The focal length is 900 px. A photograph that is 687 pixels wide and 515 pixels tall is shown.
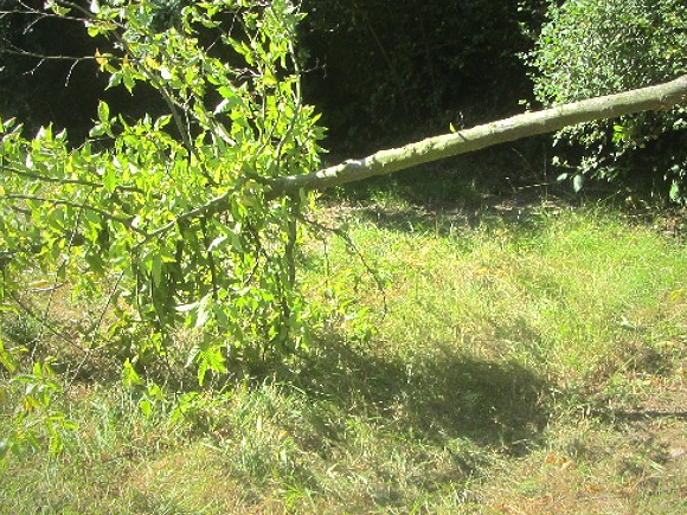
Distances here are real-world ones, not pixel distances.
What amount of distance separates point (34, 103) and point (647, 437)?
8027mm

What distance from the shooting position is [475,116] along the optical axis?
9510 mm

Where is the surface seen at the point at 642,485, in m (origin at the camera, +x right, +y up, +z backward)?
(1.33, -1.01, -3.95)

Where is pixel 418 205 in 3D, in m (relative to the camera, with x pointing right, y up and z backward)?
(0.69, 0.47, -8.20)

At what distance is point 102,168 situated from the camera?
471cm

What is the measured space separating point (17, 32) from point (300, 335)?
21.7 ft

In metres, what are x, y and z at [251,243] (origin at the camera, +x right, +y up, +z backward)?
(-0.48, 0.07, -4.78)

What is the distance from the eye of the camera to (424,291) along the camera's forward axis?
5.99 metres

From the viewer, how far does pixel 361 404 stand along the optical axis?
4.75 metres

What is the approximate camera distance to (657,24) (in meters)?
6.71

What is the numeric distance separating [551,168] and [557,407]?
14.8ft

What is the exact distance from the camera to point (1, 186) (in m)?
4.85

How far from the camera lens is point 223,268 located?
493 cm

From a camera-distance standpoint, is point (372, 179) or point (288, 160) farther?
point (372, 179)

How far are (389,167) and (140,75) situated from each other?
1485 mm

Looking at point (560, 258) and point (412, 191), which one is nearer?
point (560, 258)

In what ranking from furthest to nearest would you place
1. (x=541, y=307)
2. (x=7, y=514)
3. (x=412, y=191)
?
(x=412, y=191) > (x=541, y=307) > (x=7, y=514)

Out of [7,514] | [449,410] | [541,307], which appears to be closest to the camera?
[7,514]

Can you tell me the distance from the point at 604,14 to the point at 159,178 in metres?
3.96

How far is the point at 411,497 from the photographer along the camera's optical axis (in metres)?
4.01

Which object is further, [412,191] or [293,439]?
[412,191]

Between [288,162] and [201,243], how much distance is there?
0.63 m

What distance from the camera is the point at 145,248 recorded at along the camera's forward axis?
4382 mm
